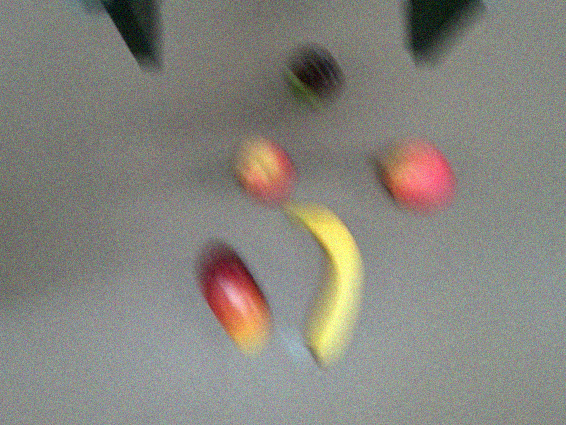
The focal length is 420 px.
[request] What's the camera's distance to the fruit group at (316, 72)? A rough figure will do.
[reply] Approximately 551 mm.
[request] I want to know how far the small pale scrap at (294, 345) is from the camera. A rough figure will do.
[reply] 544 mm, roughly.
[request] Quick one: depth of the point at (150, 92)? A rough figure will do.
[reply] Around 578 mm.
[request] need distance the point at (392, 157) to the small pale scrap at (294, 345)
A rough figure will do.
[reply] That's roughly 285 mm.
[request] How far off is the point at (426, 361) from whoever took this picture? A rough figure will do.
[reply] 554 mm from the camera.
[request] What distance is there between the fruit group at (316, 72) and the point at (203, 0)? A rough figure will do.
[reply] Somewhere around 210 mm.
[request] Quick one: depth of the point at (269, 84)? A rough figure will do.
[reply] The camera is 595 mm from the point at (269, 84).
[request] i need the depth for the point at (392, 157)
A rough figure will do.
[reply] That's 593 mm.
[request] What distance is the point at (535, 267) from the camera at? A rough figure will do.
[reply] 584 mm from the camera.
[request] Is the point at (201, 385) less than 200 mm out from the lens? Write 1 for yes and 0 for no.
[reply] 0
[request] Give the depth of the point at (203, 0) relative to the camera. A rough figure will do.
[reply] Maybe 606 mm.
